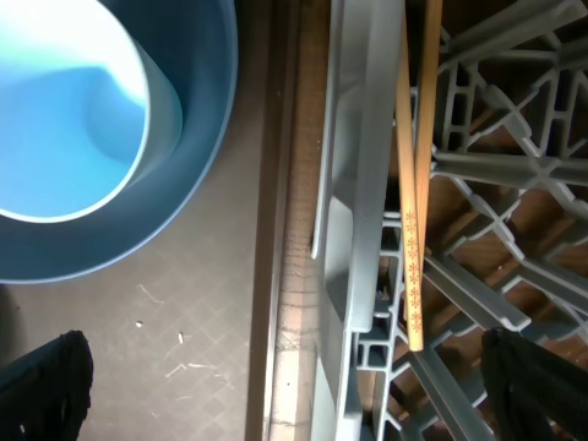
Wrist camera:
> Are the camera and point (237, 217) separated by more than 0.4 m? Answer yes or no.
no
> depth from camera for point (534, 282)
~0.202 m
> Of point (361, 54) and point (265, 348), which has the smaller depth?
point (361, 54)
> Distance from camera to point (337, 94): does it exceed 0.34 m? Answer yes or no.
no
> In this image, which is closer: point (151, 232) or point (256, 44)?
point (151, 232)
